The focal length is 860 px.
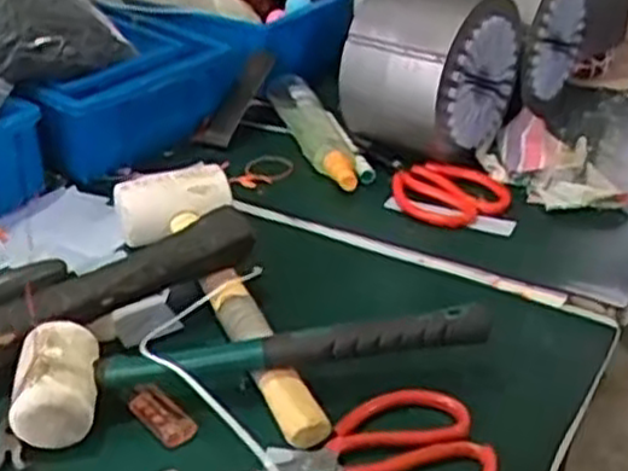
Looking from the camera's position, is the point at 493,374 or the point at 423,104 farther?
the point at 423,104

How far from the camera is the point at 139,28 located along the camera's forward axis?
0.87m

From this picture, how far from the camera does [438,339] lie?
530mm

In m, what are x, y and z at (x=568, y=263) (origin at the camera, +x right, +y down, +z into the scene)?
(0.198, 0.022, 0.677)

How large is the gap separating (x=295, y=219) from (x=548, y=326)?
22.8 cm

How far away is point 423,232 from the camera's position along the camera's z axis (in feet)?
2.32

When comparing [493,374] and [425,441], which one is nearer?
[425,441]

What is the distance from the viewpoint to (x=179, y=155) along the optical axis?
2.682 ft

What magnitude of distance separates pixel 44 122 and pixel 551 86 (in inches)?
19.95

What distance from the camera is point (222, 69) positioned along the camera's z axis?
2.742ft

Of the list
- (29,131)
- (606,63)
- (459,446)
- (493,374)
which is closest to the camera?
(459,446)

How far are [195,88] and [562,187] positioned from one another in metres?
0.34

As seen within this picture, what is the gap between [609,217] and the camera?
73.2cm

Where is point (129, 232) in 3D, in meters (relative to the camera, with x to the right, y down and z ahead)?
(-0.142, -0.002, 0.664)

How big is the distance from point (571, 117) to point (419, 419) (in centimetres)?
47.2

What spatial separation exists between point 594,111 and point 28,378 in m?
0.67

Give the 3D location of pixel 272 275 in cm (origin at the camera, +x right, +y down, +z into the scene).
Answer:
(-3.0, 2.9, 62.6)

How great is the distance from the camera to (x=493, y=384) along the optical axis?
1.875 ft

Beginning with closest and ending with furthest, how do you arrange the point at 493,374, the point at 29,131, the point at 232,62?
1. the point at 493,374
2. the point at 29,131
3. the point at 232,62

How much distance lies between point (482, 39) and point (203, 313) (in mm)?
337

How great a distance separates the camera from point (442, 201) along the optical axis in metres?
0.73

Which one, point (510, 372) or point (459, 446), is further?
point (510, 372)

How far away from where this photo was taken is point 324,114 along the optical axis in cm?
82.5
